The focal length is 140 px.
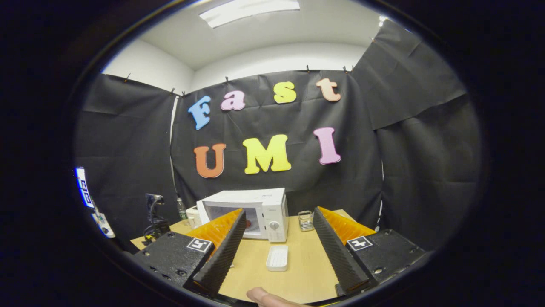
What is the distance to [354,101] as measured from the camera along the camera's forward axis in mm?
948

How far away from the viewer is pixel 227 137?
3.423 ft

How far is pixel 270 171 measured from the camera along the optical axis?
1.012 metres

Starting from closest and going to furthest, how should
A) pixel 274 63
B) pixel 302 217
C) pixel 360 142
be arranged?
pixel 302 217 → pixel 360 142 → pixel 274 63

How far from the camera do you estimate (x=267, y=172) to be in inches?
39.91

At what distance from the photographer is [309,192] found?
96.1cm

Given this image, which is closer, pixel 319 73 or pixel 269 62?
pixel 319 73

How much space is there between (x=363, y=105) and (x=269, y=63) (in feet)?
3.722

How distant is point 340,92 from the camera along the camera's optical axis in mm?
976

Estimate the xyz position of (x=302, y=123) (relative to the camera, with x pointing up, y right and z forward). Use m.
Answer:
(0.294, 0.215, 1.013)

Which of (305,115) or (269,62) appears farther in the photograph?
(269,62)

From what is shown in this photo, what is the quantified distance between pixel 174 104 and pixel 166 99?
138mm

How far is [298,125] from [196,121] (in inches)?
35.09

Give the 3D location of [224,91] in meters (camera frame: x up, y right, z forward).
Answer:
(0.704, -0.486, 1.090)

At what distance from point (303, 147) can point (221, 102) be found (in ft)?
2.764

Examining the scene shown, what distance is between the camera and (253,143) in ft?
3.429

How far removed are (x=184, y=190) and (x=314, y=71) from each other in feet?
5.687

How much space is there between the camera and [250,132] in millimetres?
1052

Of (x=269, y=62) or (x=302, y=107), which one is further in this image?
(x=269, y=62)

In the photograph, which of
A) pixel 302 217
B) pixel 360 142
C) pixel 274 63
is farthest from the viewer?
pixel 274 63

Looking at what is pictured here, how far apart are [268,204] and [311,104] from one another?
90.8 cm

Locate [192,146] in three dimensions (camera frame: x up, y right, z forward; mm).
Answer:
(96, -708, 1009)

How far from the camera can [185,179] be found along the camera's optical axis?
959 mm
